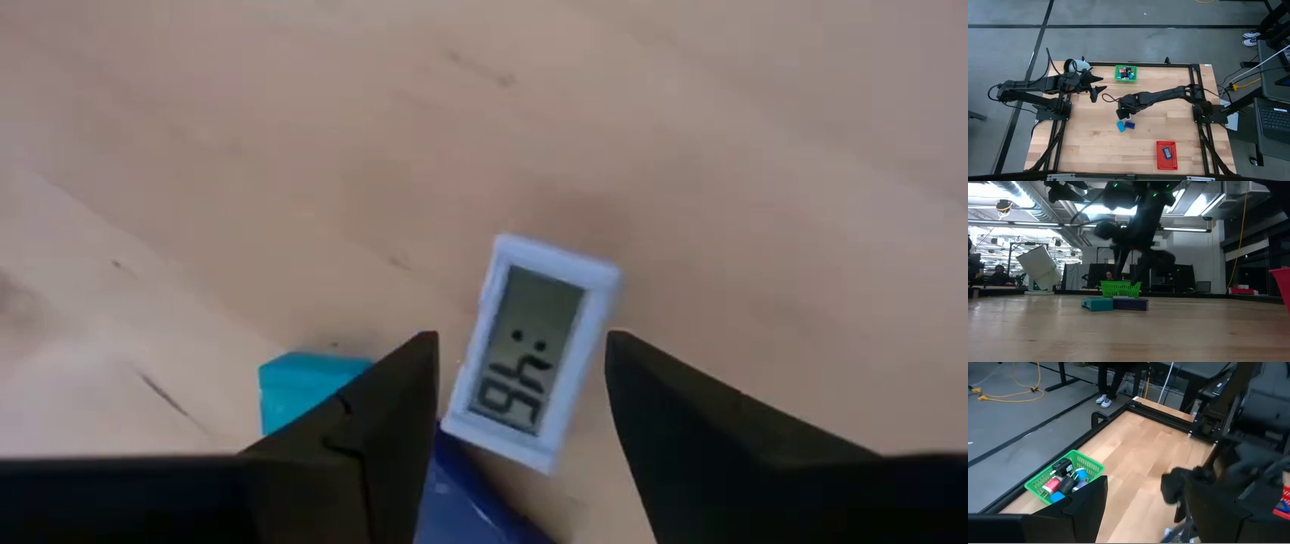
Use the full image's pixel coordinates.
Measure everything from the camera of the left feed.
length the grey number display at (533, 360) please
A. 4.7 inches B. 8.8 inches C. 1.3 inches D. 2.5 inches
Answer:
D
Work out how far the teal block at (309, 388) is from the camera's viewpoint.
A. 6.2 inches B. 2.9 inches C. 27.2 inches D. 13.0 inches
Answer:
A
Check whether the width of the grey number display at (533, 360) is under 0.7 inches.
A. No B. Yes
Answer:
A
